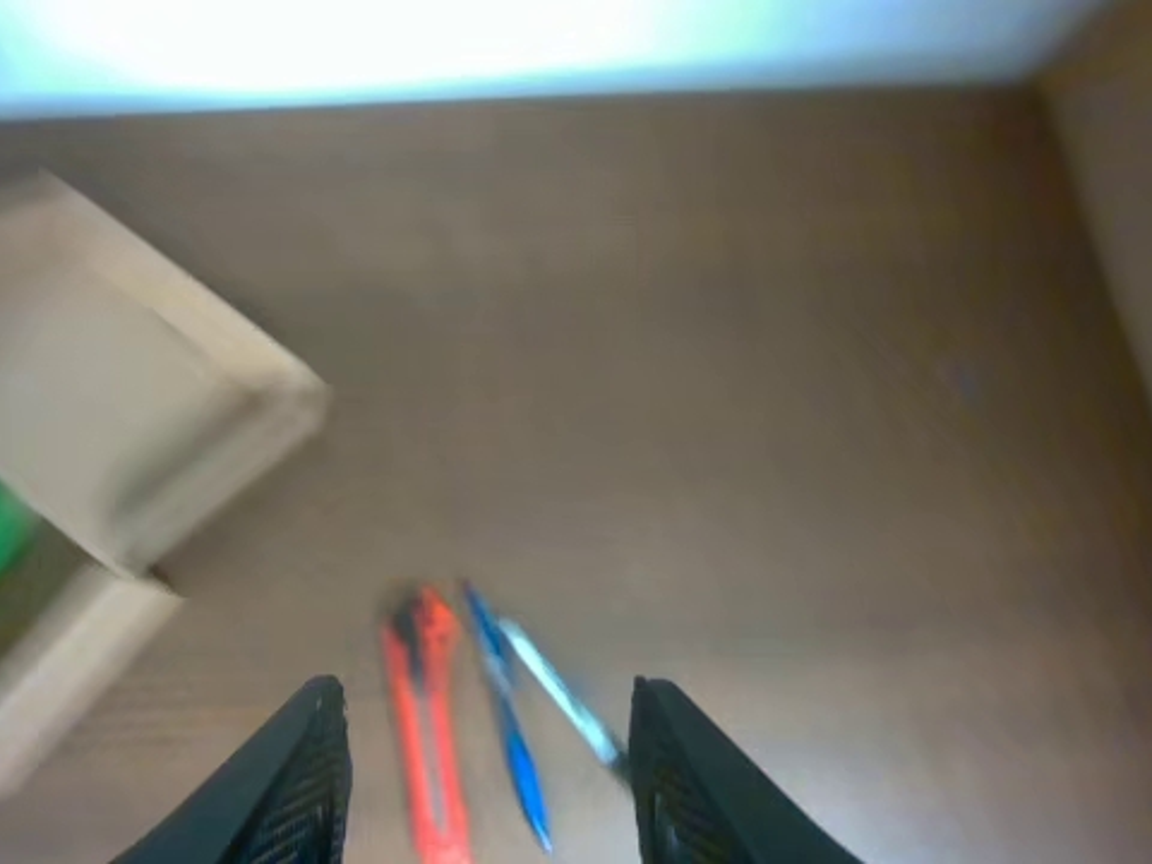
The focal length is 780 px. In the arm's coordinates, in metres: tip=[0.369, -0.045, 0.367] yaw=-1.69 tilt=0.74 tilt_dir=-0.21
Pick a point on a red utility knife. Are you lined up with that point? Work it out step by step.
Red utility knife: pixel (421, 622)
Going straight down, the gripper lands at: (438, 681)
Offset right in the image ≈ -0.011 m
Offset up in the image ≈ 0.033 m
Image right, in the arm's axes = (cos(yaw), sin(yaw)) = (cos(-1.69), sin(-1.69)) = (-0.119, -0.993)
Image up, in the arm's axes = (-sin(yaw), cos(yaw)) = (0.993, -0.119)
Move = offset right × image right + offset up × image up = -0.011 × (-0.119, -0.993) + 0.033 × (0.993, -0.119) = (0.034, 0.007) m
Goal = tip + move = (0.369, -0.045) + (0.034, 0.007) = (0.403, -0.038) m
Distance to move = √(0.034² + 0.007²) = 0.035 m
Lined up (within 0.02 m)? 0.035 ≥ 0.02, so no
